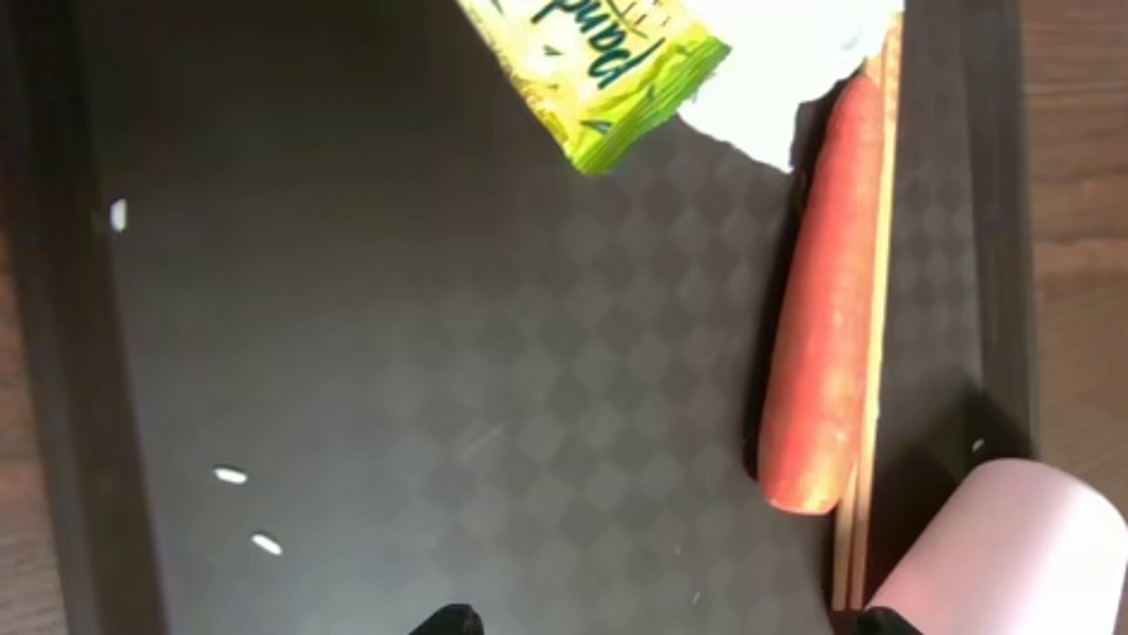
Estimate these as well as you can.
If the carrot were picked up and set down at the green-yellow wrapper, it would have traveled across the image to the left.
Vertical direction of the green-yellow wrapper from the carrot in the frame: up
